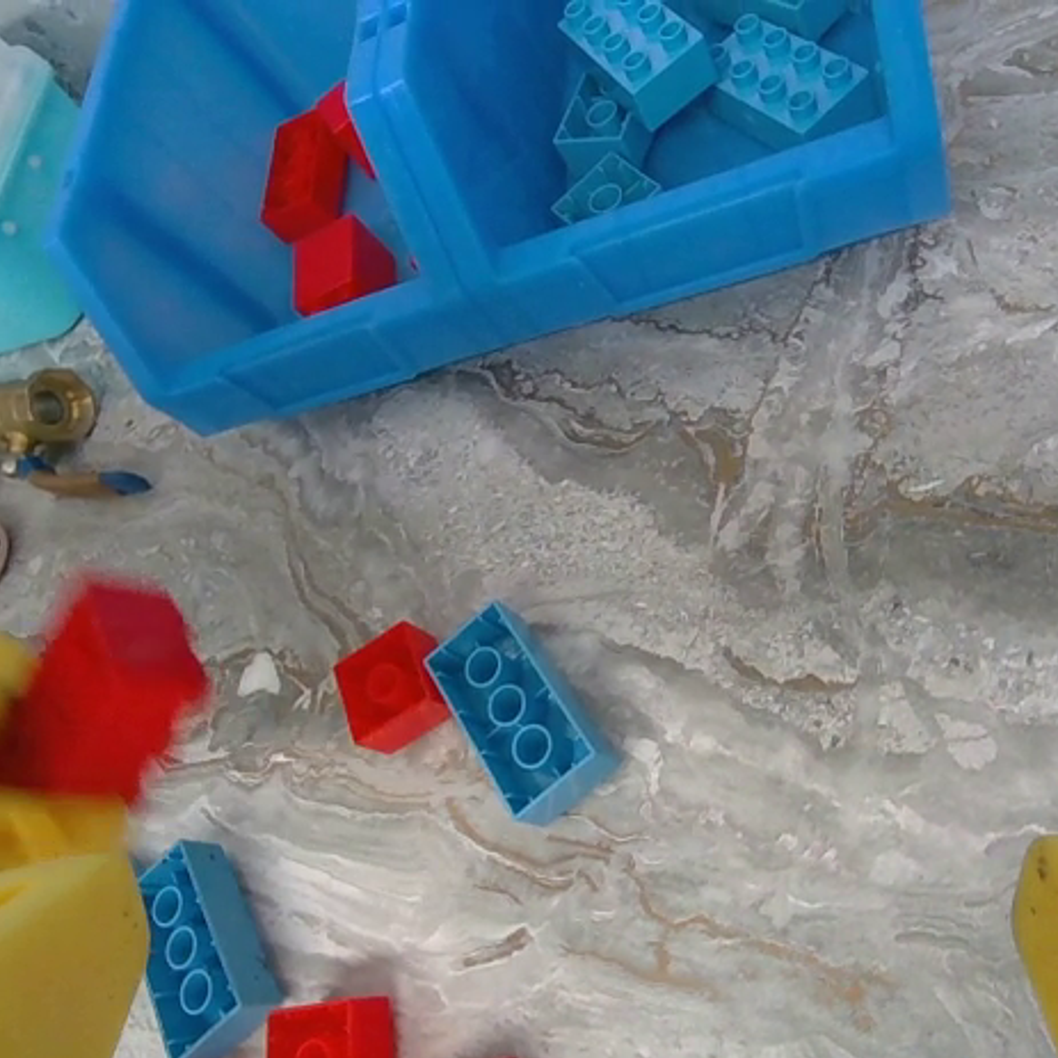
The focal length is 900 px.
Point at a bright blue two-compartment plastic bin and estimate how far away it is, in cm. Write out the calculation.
Pixel: (462, 85)
Edge pixels: (55, 215), (938, 215)
Size in the image = 938 - 55 = 883 px
True size: about 30.9 cm
Depth = focal length * true size / size in the image = 900 * 30.9 / 883 = 31.5 cm
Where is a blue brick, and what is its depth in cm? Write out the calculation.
Pixel: (544, 752)
Edge pixels: (457, 633), (577, 801)
Size in the image = sqrt((577 - 457)^2 + (801 - 633)^2) = 206 px
True size: about 6.7 cm
Depth = focal length * true size / size in the image = 900 * 6.7 / 206 = 29.3 cm
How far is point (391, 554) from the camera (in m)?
0.35
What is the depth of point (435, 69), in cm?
28.3
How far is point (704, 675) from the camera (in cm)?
27.3
